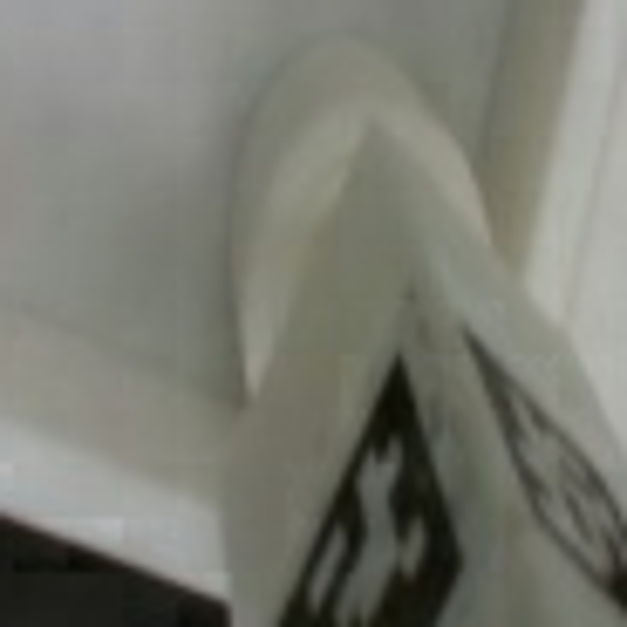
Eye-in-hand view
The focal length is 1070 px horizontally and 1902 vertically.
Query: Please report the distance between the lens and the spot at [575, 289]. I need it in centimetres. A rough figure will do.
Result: 14 centimetres
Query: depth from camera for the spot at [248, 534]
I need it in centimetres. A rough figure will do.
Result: 11 centimetres
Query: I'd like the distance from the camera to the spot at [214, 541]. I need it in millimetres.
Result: 140 millimetres
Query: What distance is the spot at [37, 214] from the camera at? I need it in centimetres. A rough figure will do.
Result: 16 centimetres
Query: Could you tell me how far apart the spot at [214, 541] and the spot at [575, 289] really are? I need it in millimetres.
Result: 51 millimetres
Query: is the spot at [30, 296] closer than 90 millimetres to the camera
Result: no
